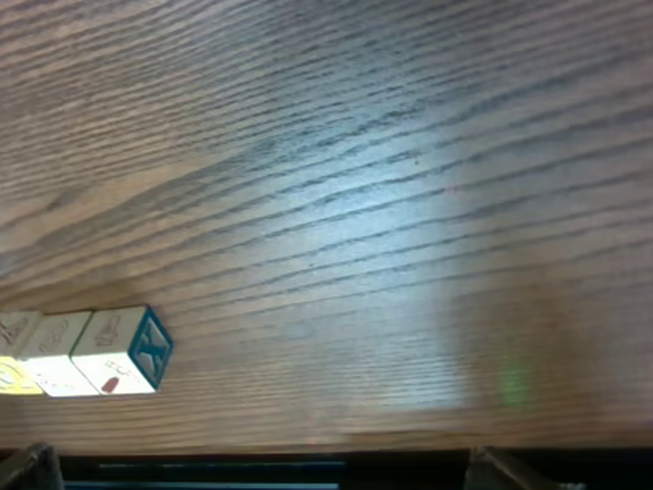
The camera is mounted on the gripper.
To move the yellow block at pixel (2, 371) farther from the middle of the picture, which way would it have to go, right or left?
A) left B) right
A
If a tool sits on the right side of the yellow block at pixel (2, 371) in the camera's view and pushes it sideways, will the yellow block at pixel (2, 371) move away from the gripper?
A) yes B) no
A
